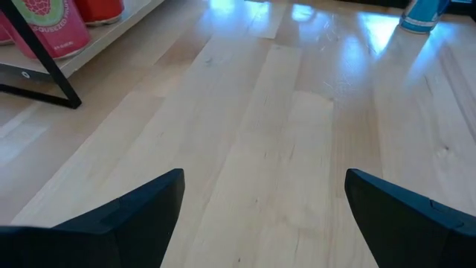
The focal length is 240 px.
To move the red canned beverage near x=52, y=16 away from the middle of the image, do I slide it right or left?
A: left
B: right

A: left

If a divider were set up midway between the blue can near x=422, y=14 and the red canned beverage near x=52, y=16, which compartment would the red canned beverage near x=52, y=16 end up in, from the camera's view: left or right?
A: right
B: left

B: left

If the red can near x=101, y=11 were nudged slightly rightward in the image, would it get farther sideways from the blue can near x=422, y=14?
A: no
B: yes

A: no

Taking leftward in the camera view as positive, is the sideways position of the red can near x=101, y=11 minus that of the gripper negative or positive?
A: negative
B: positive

B: positive

